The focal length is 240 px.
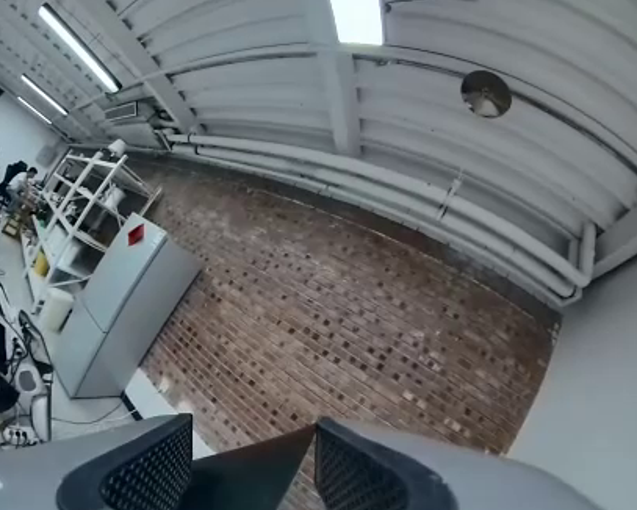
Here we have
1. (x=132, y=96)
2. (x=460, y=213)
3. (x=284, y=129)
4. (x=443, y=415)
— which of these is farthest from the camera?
(x=132, y=96)

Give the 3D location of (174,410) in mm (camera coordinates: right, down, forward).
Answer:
(-1088, 1219, 1360)

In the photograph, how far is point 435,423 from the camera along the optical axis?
122.2cm

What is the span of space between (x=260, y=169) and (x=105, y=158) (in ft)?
7.52

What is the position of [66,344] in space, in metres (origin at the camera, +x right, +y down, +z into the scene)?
(-1.947, 0.633, 1.087)

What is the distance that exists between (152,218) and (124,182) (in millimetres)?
626

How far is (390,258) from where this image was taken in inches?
68.90

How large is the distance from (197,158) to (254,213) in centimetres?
123.0

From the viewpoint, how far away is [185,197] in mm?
2401

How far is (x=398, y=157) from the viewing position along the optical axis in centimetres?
182.7

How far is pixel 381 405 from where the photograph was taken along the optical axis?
130.5 centimetres

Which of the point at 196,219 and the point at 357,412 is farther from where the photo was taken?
the point at 196,219

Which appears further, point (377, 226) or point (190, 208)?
point (190, 208)

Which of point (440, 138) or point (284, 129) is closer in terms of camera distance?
point (440, 138)

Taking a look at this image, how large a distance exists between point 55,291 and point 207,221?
181.4 cm

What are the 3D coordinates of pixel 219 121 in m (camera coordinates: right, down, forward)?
(-0.999, -1.538, 2.395)

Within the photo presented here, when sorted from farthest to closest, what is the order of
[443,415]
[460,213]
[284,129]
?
[284,129] > [460,213] > [443,415]

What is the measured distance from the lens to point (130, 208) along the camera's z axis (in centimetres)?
249.5

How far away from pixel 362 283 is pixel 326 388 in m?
0.75

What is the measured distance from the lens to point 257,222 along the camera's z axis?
2.06 metres

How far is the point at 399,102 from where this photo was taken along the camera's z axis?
1.44 metres

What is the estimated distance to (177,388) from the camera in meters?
1.44

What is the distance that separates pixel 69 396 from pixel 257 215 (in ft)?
7.29
